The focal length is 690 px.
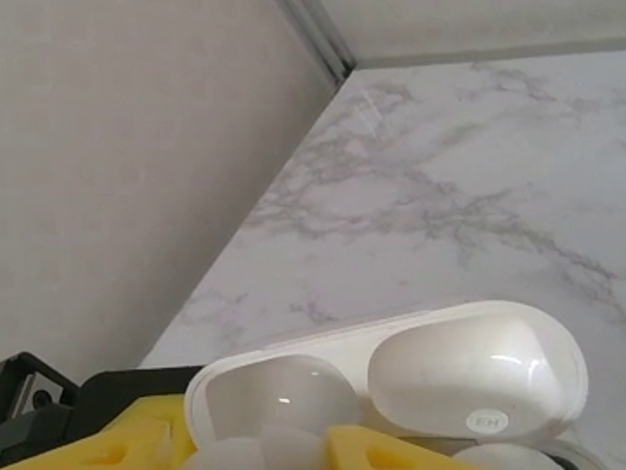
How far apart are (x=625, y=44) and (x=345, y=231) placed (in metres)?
0.31

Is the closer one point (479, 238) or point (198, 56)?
point (479, 238)

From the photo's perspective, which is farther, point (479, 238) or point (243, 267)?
point (243, 267)

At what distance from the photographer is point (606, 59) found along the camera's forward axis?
0.63 meters

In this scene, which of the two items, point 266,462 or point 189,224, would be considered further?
point 189,224

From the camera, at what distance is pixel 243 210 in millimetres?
850

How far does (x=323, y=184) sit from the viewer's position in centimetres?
73.2

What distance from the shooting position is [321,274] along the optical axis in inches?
25.24

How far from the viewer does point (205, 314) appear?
69.2cm

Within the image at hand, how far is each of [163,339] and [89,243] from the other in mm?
127

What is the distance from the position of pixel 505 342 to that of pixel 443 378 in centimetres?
1.3

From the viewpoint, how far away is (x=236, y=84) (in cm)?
81.5

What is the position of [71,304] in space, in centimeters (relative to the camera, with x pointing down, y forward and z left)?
(7.2, 69.7, 25.1)

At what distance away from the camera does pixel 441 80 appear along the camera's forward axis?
0.74m

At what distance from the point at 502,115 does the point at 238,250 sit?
0.30 m

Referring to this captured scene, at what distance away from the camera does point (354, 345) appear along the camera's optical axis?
12.7 centimetres

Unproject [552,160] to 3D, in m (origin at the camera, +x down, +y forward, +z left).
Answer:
(-0.063, 0.587, -0.197)

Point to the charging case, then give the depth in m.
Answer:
[462, 372], 0.125 m
